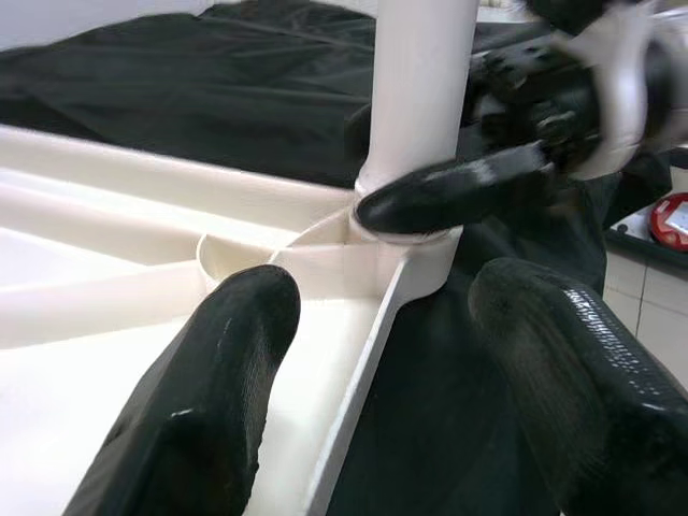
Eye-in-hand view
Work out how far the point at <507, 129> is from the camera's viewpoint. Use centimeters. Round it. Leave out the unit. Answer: 18
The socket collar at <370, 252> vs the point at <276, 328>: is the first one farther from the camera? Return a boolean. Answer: True
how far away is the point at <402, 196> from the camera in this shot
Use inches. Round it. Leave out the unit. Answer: 6
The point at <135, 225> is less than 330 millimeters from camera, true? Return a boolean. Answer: True
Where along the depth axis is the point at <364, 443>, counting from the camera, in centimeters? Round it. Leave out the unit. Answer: 17
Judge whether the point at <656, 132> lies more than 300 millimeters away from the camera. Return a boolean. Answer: False
